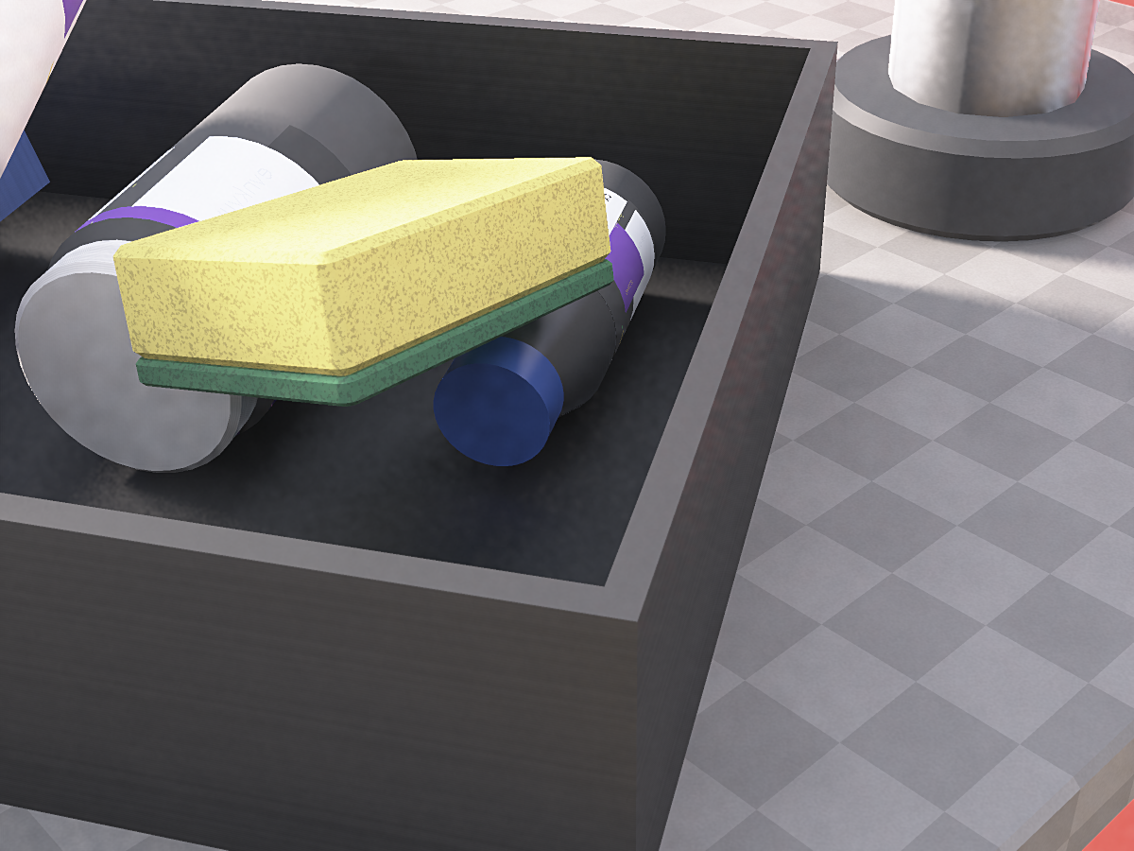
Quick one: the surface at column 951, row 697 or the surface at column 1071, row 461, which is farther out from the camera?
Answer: the surface at column 1071, row 461
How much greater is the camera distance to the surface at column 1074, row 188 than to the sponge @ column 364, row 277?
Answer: 19.0 cm
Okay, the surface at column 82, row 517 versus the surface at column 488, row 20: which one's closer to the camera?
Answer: the surface at column 82, row 517
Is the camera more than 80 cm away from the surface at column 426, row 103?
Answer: no
